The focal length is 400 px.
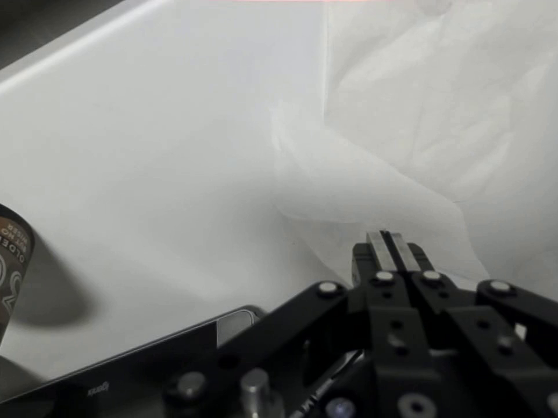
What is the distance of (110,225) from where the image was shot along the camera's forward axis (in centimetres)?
31.8

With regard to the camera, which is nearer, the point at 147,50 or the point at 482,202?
the point at 147,50

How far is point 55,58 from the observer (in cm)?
22.8

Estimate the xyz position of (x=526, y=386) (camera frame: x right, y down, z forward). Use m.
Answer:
(0.046, 0.033, 0.071)

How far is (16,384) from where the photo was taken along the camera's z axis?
1.566ft

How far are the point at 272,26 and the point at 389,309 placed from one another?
0.597 ft

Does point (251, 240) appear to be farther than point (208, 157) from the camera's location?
Yes

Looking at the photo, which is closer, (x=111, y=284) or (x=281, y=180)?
(x=281, y=180)

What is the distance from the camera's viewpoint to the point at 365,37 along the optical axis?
0.23 metres

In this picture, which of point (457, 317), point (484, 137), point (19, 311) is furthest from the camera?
point (19, 311)

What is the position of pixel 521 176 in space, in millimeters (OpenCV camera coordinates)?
(217, -29, 343)

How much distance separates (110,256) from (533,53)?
355 millimetres

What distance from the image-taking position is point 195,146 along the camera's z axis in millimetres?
276

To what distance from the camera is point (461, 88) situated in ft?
0.88

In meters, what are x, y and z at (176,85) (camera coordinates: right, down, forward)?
(-0.061, -0.074, 0.244)

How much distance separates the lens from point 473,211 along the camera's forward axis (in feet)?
1.21

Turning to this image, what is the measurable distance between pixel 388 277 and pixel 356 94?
0.17 meters

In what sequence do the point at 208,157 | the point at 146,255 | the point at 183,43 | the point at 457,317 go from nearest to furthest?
the point at 457,317 < the point at 183,43 < the point at 208,157 < the point at 146,255

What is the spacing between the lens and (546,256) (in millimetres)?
445

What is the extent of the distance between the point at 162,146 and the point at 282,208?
108mm

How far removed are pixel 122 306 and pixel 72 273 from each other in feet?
0.21

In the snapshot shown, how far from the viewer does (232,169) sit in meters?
0.29

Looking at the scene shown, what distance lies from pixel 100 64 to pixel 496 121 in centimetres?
27.4
